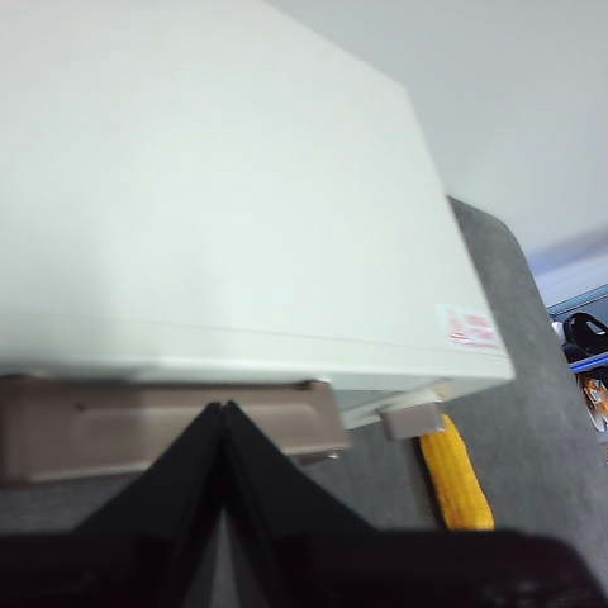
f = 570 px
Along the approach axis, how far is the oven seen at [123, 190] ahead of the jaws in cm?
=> approx. 8.7 cm
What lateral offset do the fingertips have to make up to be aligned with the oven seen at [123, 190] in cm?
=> 3.3 cm to the left
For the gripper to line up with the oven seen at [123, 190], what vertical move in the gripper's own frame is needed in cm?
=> 4.0 cm up
